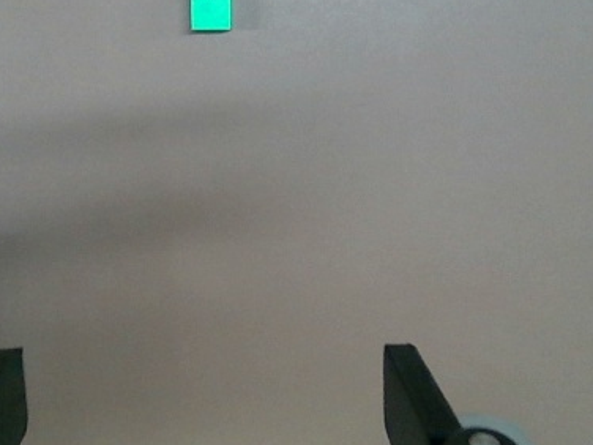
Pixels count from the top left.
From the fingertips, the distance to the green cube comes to 16.9 in.
